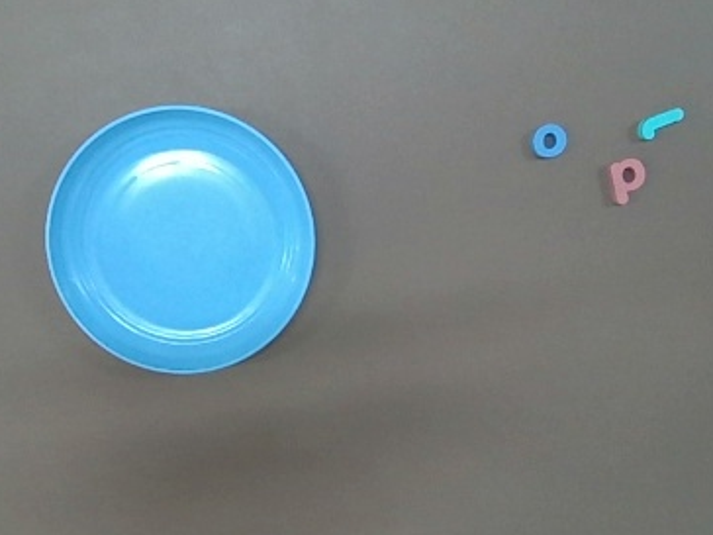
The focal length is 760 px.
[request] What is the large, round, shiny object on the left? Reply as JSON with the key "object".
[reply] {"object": "plate"}
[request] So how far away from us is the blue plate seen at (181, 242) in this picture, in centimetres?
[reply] about 56.3 cm
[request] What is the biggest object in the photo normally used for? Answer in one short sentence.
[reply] It is normally used for serving or holding food.
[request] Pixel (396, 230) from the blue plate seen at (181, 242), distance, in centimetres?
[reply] about 16.4 cm
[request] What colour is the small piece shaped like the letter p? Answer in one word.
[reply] Pink
